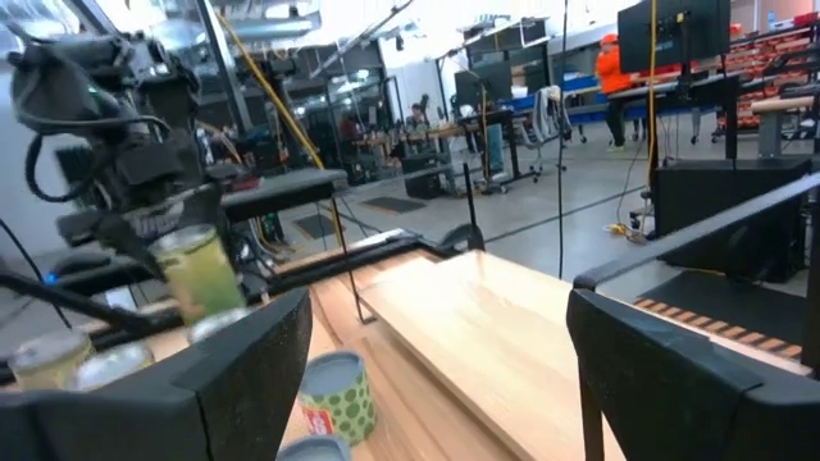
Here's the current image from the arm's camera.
the pale green label L/R ... left
distance camera to the pale green label ... 16.7 in
